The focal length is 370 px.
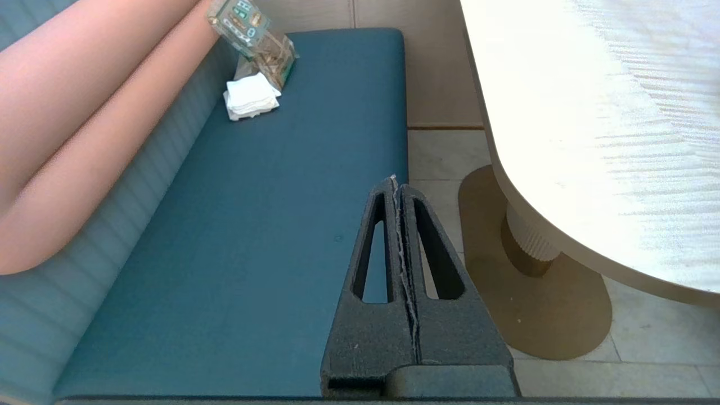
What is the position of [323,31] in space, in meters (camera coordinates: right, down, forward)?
(-0.139, -0.637, 1.321)

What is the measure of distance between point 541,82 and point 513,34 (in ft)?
0.456

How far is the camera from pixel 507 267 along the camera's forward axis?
1158mm

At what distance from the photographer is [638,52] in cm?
48.8

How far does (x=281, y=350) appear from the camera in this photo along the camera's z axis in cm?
55.2

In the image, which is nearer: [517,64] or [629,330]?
[517,64]

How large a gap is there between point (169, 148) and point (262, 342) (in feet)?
1.747

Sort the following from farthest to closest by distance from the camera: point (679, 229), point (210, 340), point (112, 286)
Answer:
point (112, 286), point (210, 340), point (679, 229)

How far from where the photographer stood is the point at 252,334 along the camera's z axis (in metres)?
0.571

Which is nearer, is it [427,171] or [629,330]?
[629,330]

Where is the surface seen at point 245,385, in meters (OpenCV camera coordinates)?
(-0.166, 0.255, 0.522)

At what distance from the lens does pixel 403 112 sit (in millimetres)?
982

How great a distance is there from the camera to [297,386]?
51.6 cm

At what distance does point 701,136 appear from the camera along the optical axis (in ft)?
1.209

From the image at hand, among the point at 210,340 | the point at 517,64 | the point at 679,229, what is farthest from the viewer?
the point at 210,340

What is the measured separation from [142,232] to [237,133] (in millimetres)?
331

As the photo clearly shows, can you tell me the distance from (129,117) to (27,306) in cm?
33.5

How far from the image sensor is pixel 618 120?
0.393m

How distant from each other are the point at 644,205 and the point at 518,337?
0.815 metres

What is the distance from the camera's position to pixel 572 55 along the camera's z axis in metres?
0.492

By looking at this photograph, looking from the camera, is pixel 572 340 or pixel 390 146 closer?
pixel 390 146

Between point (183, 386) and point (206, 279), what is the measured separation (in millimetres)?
178

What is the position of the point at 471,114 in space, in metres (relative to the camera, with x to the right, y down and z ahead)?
(0.487, -0.412, 1.627)
